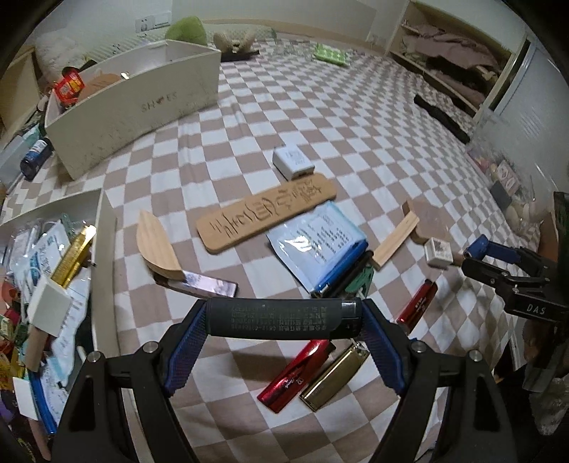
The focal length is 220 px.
<question>Pick the nearer of the gold harmonica near 334,381 and the blue-white pouch near 316,242.
A) the gold harmonica
B) the blue-white pouch</question>
<answer>A</answer>
<question>How far is the white box marked SHOES near 131,106 from me, looking through this camera?
A) 10.0 cm
B) 21.8 cm
C) 4.6 cm</question>
<answer>B</answer>
<question>Depth to the dark grey lighter near 280,315, please.
A) 50.5 cm
B) 23.0 cm
C) 110.8 cm
D) 10.5 cm</question>
<answer>D</answer>
<question>Need depth of the carved wooden plaque near 267,210 from the camera.
A) 22.9 cm
B) 6.3 cm
C) 12.0 cm</question>
<answer>A</answer>
<question>Depth reading at the white open container near 101,228?
A) 9.6 cm
B) 15.2 cm</question>
<answer>B</answer>
<question>Judging by depth only, is the white charger near 293,162 nearer to the viewer than point 219,132?
A) Yes
B) No</question>
<answer>A</answer>
<question>how far away is point 240,399 from the camera in this shot
A) 3.0 cm
B) 1.4 cm
C) 6.5 cm
D) 14.2 cm</question>
<answer>D</answer>
